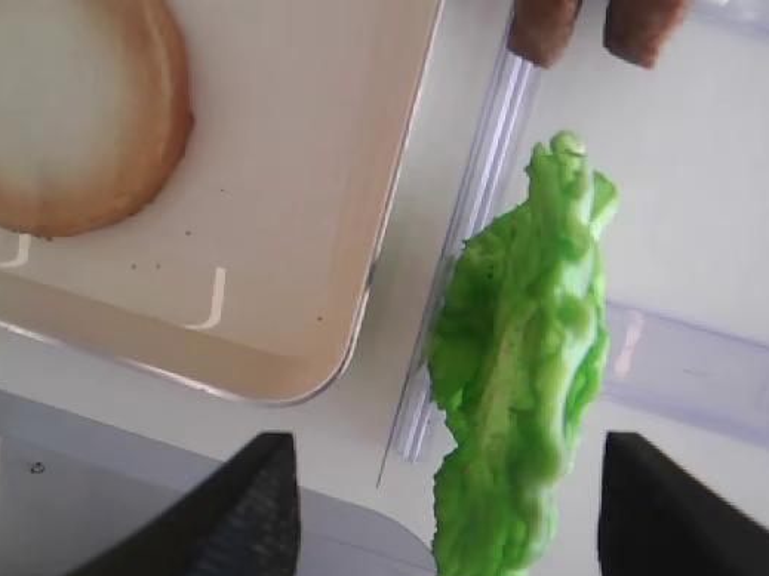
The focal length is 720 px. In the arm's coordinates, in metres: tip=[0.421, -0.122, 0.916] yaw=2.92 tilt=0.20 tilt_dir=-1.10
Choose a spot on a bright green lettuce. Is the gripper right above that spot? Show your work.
Bright green lettuce: at (520, 336)
Where the gripper would land: (492, 326)
Error right in the image: about 0.011 m
Error up in the image: about 0.020 m
Image right, in the arm's axes = (cos(yaw), sin(yaw)) = (cos(2.92), sin(2.92)) = (-0.976, 0.220)
Image up, in the arm's axes = (-sin(yaw), cos(yaw)) = (-0.220, -0.976)
Move = error right * image right + error up * image up = 0.011 * (-0.976, 0.220) + 0.020 * (-0.220, -0.976) = (-0.015, -0.017) m
New position = tip + move = (0.421, -0.122) + (-0.015, -0.017) = (0.406, -0.139) m
Distance to move = sqrt((-0.015)^2 + (-0.017)^2) = 0.023 m
Lined up (within 0.02 m)? 0.023 >= 0.02, so no
